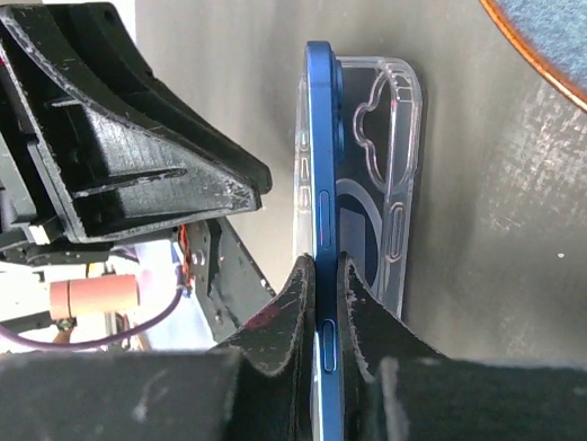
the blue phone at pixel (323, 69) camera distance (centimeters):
13.1
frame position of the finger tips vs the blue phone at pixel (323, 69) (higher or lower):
lower
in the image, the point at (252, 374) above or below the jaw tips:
below
